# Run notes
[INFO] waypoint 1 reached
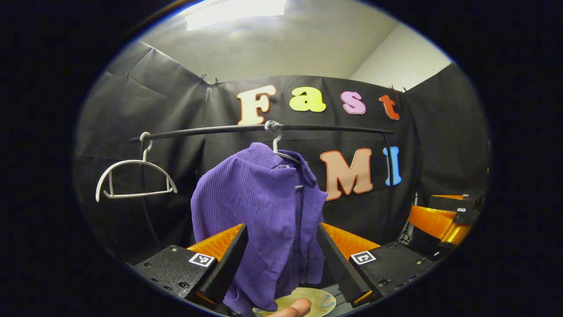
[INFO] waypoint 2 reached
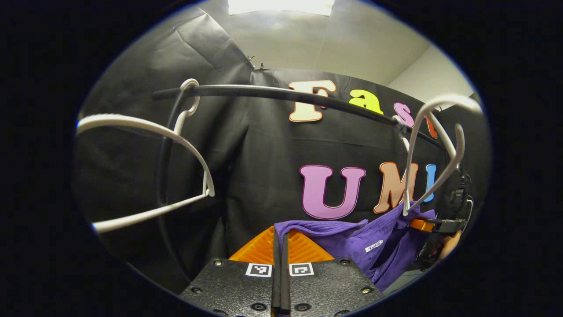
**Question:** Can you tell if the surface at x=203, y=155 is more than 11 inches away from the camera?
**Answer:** yes

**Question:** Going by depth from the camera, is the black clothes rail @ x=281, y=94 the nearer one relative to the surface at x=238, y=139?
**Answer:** yes

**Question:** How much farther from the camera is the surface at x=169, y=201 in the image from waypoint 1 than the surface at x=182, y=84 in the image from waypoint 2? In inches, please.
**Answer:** 13.2 inches

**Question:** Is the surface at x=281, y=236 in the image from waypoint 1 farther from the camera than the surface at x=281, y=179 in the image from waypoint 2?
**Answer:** no

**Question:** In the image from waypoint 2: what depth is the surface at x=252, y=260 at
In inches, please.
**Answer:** 2.8 inches

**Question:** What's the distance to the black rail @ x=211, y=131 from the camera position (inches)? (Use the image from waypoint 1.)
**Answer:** 11.3 inches

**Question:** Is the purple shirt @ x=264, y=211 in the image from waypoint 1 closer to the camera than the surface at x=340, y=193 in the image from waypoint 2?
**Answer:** yes

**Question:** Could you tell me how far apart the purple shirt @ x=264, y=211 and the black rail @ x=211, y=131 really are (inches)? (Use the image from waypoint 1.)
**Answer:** 9.0 inches

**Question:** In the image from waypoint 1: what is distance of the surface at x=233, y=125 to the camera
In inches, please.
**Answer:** 29.8 inches

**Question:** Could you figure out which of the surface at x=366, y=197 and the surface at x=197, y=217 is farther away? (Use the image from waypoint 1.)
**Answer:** the surface at x=366, y=197

